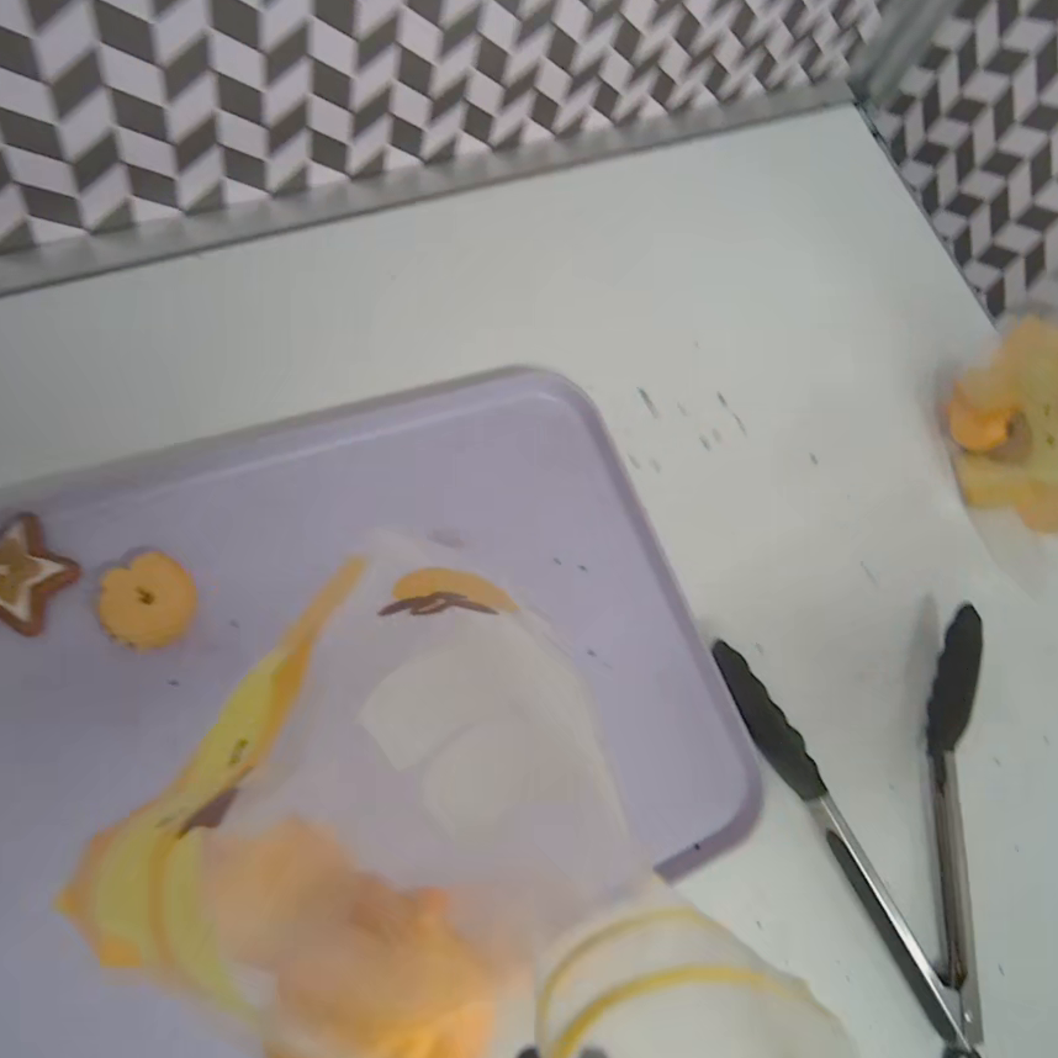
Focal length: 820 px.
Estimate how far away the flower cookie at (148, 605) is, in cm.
37.8
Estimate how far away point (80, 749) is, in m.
0.365
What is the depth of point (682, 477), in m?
0.515
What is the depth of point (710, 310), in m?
0.572
